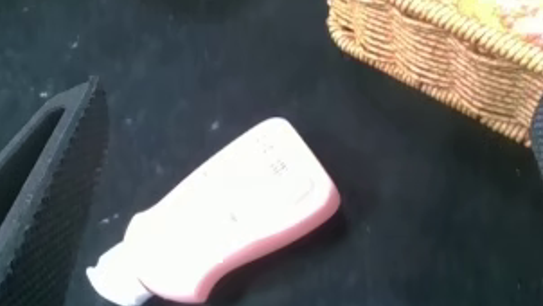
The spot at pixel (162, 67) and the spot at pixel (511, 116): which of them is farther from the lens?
The more distant is the spot at pixel (162, 67).
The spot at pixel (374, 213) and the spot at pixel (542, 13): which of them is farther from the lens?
The more distant is the spot at pixel (374, 213).
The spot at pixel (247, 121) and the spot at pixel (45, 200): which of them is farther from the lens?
The more distant is the spot at pixel (247, 121).
